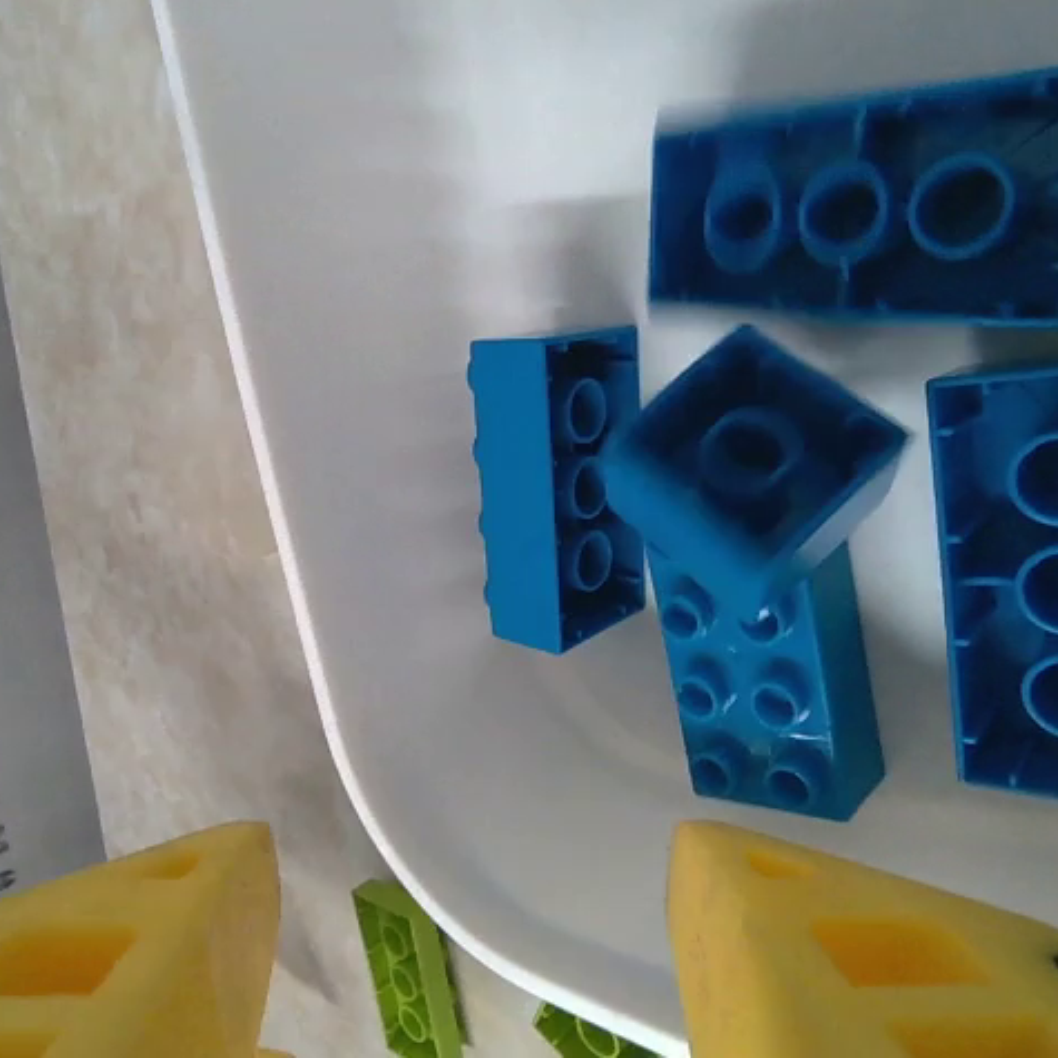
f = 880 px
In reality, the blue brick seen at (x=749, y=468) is 0.036 m wide.
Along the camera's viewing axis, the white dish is 0.193 m out.
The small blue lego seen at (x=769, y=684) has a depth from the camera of 0.157 m.
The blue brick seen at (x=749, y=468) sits 0.131 m from the camera.
